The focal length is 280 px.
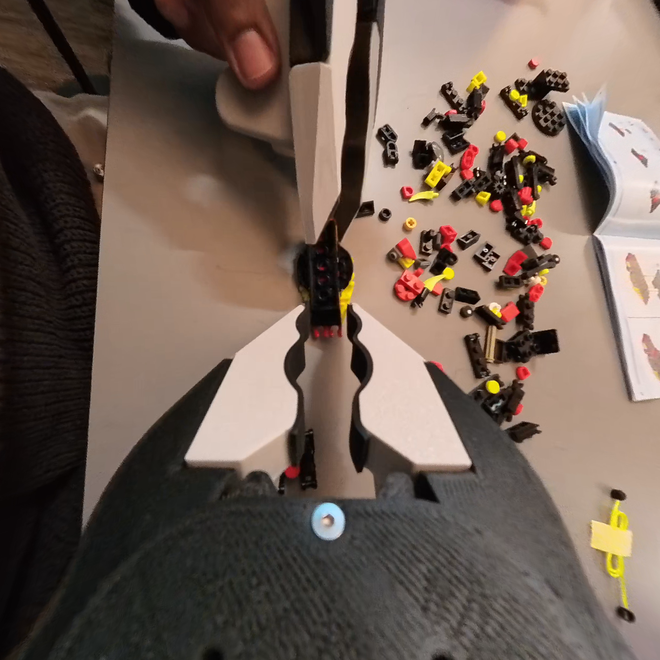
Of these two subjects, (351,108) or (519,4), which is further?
(519,4)

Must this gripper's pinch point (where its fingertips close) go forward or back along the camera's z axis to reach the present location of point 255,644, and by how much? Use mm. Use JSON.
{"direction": "back", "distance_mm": 115}

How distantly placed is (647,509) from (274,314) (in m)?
0.291

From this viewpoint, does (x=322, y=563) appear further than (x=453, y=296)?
No

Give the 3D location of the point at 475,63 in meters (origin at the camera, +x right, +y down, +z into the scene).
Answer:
(0.122, -0.223, 0.232)

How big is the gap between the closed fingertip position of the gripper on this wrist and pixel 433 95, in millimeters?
196

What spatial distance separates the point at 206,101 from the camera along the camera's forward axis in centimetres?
16.9

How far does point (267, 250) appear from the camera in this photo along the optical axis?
163mm

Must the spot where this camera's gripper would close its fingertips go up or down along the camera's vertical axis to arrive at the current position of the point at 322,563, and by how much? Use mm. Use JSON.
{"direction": "down", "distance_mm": 52}

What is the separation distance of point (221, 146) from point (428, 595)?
211 millimetres

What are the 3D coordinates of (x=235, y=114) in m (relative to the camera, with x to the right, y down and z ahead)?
(-0.041, -0.094, 0.121)

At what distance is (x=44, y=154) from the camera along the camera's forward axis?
0.148 m

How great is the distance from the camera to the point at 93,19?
0.838 meters

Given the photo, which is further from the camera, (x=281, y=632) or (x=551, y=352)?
(x=551, y=352)

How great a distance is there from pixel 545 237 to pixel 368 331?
7.78 inches

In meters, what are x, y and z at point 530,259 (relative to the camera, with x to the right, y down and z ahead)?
(0.148, -0.052, 0.204)

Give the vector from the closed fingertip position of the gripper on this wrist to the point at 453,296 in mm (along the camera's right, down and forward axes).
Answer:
(83, -8, 33)

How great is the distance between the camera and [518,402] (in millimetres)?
176

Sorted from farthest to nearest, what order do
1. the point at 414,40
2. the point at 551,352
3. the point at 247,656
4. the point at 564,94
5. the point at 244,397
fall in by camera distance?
the point at 564,94 > the point at 414,40 > the point at 551,352 > the point at 244,397 > the point at 247,656

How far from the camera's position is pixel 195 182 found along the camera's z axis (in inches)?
6.26

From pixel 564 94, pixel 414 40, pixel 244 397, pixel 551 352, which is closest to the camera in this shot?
pixel 244 397

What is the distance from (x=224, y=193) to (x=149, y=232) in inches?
1.85

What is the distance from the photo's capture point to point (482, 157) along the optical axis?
0.711ft

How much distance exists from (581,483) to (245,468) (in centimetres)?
23.5

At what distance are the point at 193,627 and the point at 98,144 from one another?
0.274m

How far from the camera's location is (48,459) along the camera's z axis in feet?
0.407

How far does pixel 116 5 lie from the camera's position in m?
0.165
